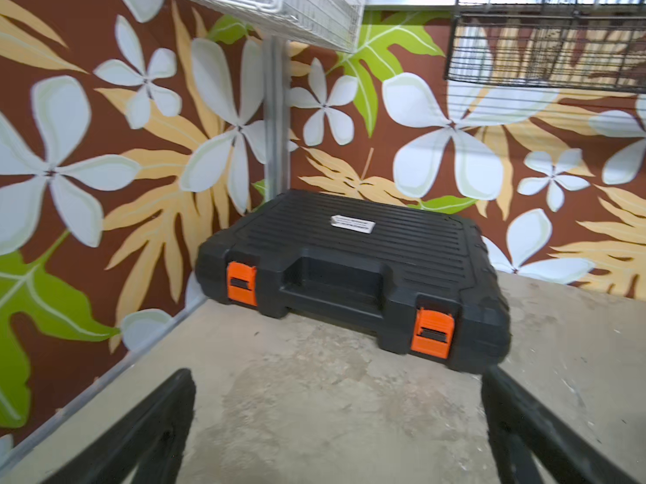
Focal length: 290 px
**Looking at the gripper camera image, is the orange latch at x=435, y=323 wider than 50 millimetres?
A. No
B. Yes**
A. No

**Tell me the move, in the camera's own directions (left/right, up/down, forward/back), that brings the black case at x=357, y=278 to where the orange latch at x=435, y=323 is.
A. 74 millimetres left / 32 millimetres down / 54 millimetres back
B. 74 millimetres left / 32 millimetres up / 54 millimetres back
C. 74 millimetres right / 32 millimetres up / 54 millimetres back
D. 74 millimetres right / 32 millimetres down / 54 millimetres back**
D. 74 millimetres right / 32 millimetres down / 54 millimetres back

